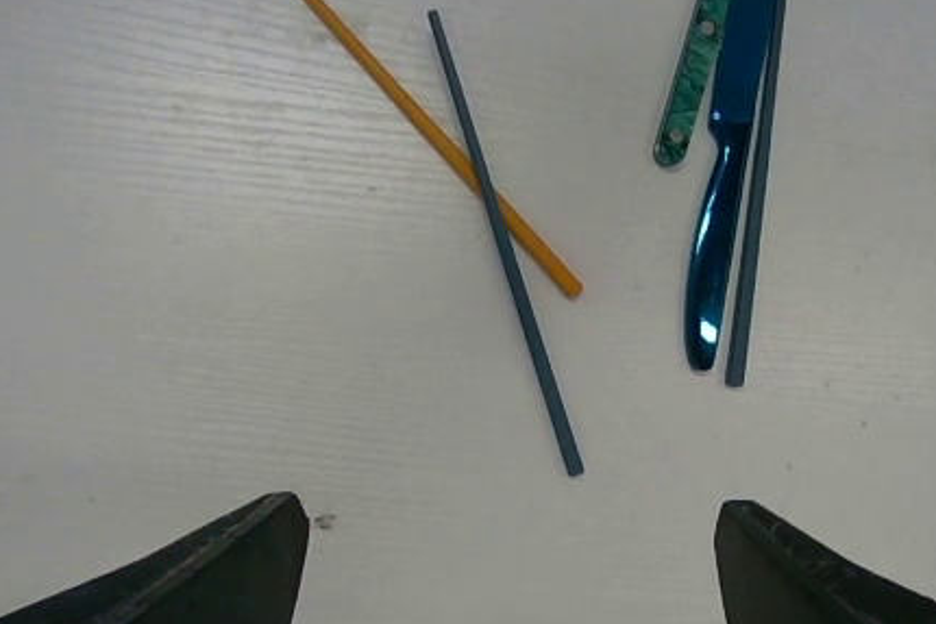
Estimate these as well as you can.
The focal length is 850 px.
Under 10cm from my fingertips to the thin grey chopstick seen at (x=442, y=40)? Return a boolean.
False
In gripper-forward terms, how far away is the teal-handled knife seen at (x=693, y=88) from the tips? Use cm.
23.8cm
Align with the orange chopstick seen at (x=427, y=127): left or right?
Left
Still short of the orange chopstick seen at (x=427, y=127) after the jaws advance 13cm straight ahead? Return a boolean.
True
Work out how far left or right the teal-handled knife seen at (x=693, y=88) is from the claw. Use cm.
Right by 6.5cm
